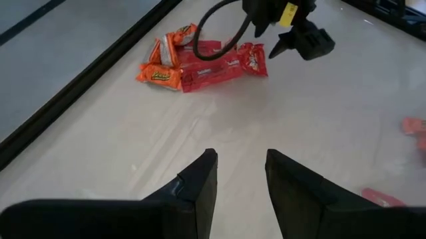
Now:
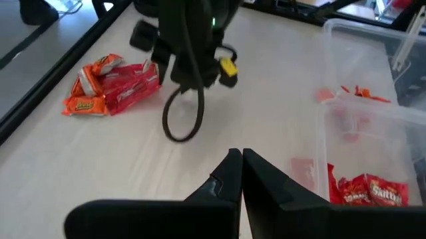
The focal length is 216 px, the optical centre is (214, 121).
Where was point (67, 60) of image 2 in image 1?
[147, 21]
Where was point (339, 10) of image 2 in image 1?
out of view
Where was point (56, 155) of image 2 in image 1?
[127, 121]
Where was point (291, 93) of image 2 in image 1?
[374, 113]
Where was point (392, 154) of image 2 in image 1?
out of view
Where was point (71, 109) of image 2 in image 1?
[147, 77]
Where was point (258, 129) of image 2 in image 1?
[332, 146]
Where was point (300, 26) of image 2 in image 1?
[400, 36]
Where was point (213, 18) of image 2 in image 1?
moved
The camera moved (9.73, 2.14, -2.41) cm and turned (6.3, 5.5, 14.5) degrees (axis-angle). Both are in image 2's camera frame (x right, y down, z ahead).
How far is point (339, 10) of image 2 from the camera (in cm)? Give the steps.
In image 1: out of view, so can't triangulate
Depth by eye ≈ 64.4 cm
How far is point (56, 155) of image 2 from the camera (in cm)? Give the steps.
In image 1: (127, 121)
Lens distortion: small
Corrected for the turn = (127, 121) rotated by (-6.3, -5.5, -14.5) degrees = (107, 171)
Shift in x = 107 - 56 = 51 px
Pixels from centre = 107 - 214 = -107 px
Depth = (focal length · move right - pixels from centre · move ahead) / shift = (216 · 9.73 - (-107) · (-2.41)) / 51 = (2101.68 - 257.87) / 51 = 1843.81 / 51 = 36.2 cm
